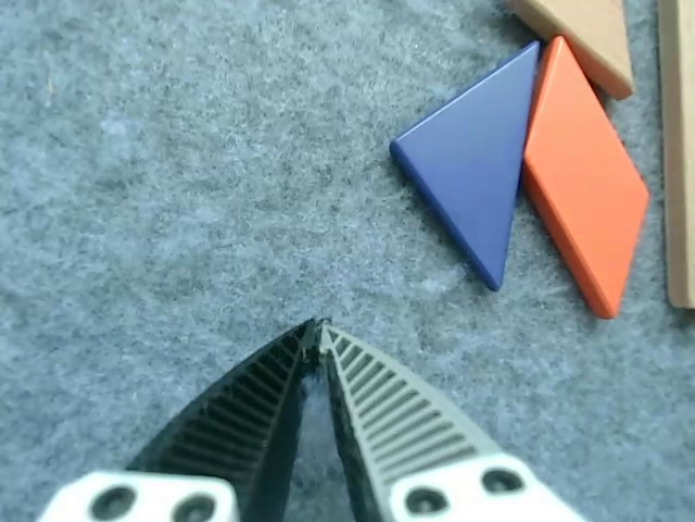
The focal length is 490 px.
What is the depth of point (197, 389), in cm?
13.0
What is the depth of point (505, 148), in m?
0.125
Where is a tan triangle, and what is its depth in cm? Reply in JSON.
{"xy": [581, 32], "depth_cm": 12.7}
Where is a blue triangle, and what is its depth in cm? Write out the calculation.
Location: (477, 179)
Edges: (391, 145), (523, 167)
Apparent size = √((523 − 391)² + (167 − 145)²) = 134 px
True size ≈ 3.4 cm
Distance = focal length × true size / apparent size = 490 × 3.4 / 134 = 12.4 cm
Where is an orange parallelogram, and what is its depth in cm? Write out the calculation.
Location: (581, 184)
Edges: (534, 205), (626, 154)
Apparent size = √((626 − 534)² + (205 − 154)²) = 105 px
True size ≈ 2.7 cm
Distance = focal length × true size / apparent size = 490 × 2.7 / 105 = 12.6 cm
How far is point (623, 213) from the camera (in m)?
0.128
